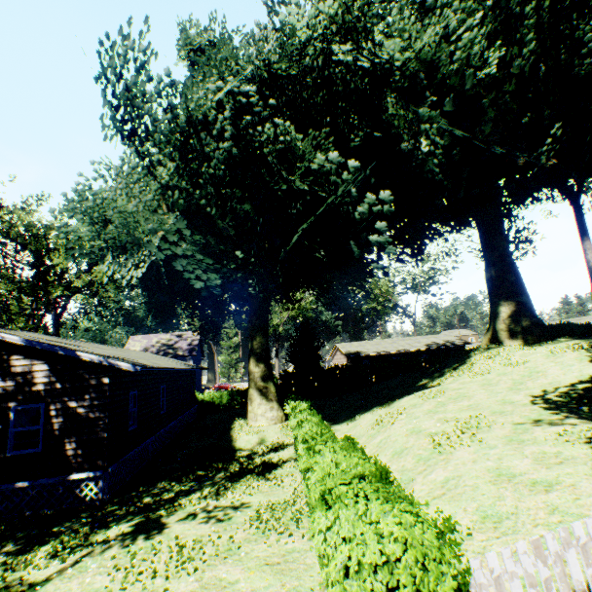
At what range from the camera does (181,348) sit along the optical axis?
166 ft

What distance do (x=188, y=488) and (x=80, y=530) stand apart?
3.38 metres

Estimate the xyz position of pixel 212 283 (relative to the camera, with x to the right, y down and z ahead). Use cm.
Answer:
(-409, -59, 1532)

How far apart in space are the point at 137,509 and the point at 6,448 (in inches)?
202

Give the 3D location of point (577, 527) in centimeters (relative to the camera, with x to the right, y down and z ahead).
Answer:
(327, 268, 358)

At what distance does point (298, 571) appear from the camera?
20.5ft

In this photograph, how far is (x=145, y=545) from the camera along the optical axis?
779 centimetres

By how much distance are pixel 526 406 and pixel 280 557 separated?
9851 mm

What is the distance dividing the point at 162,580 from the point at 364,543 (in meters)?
5.51

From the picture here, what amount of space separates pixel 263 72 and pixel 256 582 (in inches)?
629

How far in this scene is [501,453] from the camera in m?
8.24

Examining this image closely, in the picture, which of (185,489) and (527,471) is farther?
(185,489)

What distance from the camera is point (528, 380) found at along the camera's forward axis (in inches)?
555

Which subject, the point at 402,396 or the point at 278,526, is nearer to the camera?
the point at 278,526

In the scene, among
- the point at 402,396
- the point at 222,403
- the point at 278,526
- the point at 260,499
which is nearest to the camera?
the point at 278,526

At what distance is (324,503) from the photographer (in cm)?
525

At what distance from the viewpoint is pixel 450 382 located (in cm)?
1728

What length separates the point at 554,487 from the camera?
21.4ft

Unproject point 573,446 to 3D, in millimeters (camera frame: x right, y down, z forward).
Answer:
(7037, 3824, 7854)

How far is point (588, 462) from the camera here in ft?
23.3

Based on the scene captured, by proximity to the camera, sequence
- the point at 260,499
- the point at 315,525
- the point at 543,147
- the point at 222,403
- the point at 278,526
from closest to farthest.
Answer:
1. the point at 315,525
2. the point at 278,526
3. the point at 260,499
4. the point at 543,147
5. the point at 222,403

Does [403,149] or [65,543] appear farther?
[403,149]

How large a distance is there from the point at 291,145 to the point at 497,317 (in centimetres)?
1743
